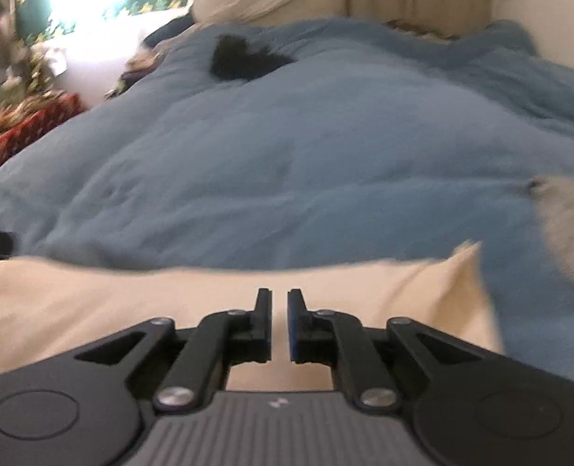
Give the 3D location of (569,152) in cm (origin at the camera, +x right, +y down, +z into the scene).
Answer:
(36.0, -9.5, 32.0)

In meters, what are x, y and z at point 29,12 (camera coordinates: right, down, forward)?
(-1.857, -1.560, 1.571)

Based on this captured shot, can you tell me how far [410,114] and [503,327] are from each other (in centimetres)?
30.9

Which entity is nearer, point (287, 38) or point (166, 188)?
point (166, 188)

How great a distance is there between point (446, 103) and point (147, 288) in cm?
41.4

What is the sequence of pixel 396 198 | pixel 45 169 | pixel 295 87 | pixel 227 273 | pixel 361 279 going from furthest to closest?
pixel 295 87 > pixel 45 169 > pixel 396 198 > pixel 227 273 > pixel 361 279

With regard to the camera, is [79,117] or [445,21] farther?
[445,21]

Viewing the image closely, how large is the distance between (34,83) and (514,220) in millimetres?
2801

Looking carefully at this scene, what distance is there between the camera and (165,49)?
160.0cm

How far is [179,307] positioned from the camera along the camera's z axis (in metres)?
0.195

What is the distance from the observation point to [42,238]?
303mm

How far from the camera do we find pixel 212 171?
1.210ft

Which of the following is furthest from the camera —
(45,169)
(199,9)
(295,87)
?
(199,9)

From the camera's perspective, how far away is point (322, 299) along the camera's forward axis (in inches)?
6.91

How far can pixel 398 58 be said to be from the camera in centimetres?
109.1

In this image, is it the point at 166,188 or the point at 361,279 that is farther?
the point at 166,188

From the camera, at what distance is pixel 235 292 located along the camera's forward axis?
0.199 metres

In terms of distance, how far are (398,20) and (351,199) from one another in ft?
5.240

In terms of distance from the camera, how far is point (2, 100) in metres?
1.080

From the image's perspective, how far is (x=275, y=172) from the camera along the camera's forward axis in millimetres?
346

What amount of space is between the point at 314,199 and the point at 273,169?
0.083 m

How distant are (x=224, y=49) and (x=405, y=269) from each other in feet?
3.713

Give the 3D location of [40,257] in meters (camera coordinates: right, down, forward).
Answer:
(-0.239, 0.027, 0.274)
